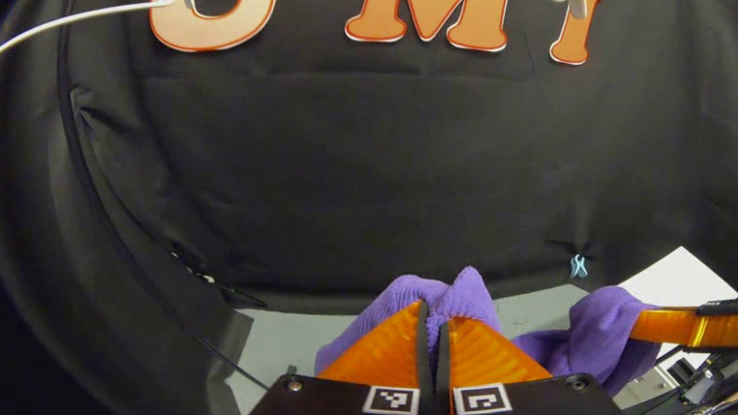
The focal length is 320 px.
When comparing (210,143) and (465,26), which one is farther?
(210,143)

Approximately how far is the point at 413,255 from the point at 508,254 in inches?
15.80

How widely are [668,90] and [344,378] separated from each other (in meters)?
1.27

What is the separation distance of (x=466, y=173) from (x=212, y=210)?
2.241 ft

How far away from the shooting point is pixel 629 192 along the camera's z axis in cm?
91.9

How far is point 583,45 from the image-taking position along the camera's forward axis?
0.55m

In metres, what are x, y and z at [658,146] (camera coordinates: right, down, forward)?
(1.068, -0.218, 0.761)

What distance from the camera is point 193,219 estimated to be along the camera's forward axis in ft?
2.48

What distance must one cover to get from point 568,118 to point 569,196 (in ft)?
1.20

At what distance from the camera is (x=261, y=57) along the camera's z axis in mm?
506

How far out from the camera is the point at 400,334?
11.9 cm

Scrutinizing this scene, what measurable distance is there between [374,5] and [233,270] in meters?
0.91

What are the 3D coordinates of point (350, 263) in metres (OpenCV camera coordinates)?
(-0.064, 0.202, 0.971)

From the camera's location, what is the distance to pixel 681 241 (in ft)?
3.07

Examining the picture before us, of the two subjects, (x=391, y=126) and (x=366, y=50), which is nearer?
(x=366, y=50)

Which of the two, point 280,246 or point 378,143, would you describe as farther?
point 280,246

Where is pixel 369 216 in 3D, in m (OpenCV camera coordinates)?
(0.000, 0.027, 0.836)

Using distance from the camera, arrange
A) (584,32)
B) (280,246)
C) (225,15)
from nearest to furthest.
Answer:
(225,15) < (584,32) < (280,246)

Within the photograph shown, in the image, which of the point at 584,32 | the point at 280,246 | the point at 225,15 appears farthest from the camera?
the point at 280,246

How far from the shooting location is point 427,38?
52.2cm

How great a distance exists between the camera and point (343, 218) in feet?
2.72

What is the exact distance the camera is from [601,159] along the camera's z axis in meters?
0.82

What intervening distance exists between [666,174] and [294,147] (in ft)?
4.50
